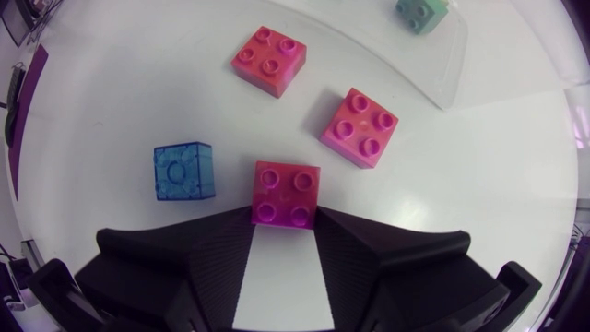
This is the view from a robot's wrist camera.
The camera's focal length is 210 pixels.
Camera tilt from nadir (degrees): 2°
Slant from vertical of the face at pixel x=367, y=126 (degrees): 86°
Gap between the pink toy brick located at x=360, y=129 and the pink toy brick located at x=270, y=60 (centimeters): 3.1 centimetres
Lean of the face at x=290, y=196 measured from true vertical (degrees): 87°
